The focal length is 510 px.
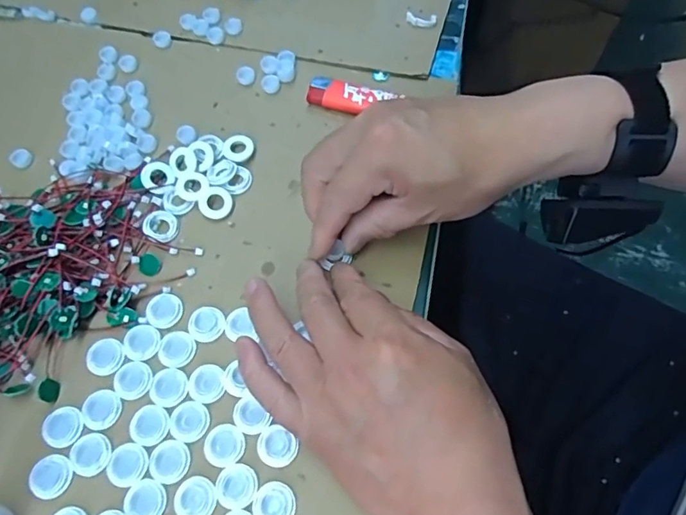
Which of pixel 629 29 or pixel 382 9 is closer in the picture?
pixel 382 9

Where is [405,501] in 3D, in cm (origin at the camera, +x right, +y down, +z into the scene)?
(3.0, 11.8, 24.7)

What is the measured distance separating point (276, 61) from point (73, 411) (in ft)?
0.950

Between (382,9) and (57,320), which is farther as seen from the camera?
(382,9)

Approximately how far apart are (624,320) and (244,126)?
373mm

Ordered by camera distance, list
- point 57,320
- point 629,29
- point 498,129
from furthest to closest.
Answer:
point 629,29 → point 57,320 → point 498,129

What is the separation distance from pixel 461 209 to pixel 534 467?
22.3 centimetres

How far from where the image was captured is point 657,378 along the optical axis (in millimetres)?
416

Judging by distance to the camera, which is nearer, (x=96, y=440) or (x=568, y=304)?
(x=96, y=440)

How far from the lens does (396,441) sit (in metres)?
0.245

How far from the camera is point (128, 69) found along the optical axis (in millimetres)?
419

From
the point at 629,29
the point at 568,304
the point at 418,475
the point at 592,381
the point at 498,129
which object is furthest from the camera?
the point at 629,29

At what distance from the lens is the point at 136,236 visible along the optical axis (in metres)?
0.351

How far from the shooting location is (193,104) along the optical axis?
403mm

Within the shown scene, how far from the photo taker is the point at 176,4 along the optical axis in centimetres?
45.0

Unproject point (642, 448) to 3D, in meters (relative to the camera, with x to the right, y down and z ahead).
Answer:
(0.229, 0.146, 0.391)

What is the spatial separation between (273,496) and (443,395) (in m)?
0.112

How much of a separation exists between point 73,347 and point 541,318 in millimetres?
386

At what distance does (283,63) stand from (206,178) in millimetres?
118

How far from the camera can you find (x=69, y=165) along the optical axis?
0.380 m

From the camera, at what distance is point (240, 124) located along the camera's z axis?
394 millimetres

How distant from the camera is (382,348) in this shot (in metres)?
0.254

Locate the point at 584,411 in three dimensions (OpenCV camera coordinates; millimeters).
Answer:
(197, 125, 416)
